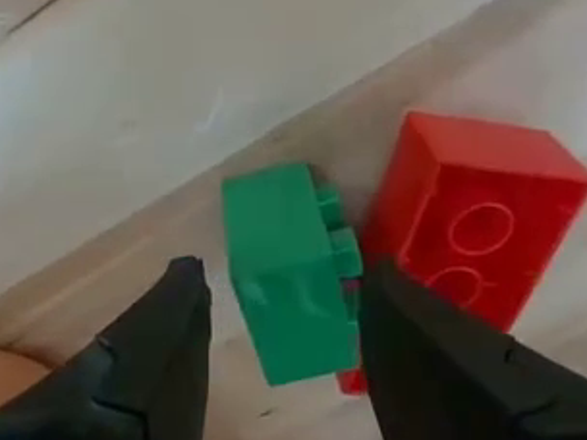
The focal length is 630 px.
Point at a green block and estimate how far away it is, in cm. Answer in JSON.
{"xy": [290, 273], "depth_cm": 11.0}
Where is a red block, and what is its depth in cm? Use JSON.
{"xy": [468, 238], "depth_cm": 12.2}
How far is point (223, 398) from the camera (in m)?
0.177
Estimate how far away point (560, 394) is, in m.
0.062
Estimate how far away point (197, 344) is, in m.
0.085
